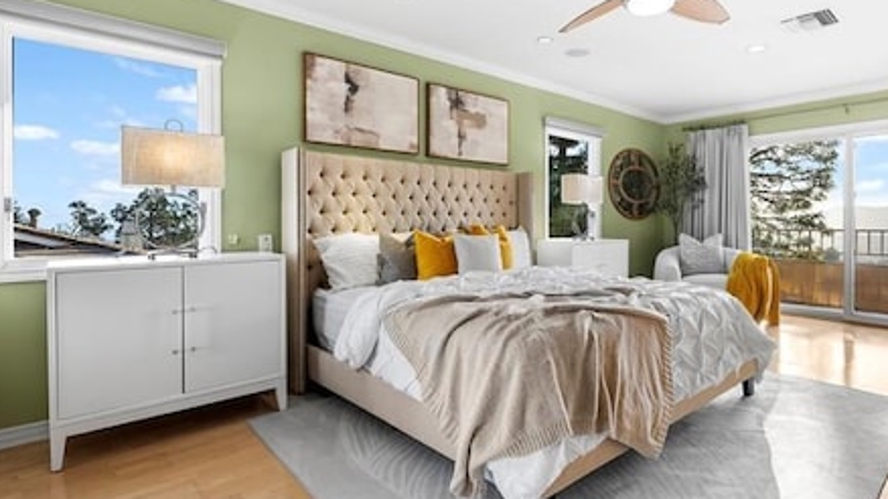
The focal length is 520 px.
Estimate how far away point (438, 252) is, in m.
3.502
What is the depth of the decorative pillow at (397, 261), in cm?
350.8
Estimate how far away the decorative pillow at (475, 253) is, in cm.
361.7
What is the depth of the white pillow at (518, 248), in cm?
450.0
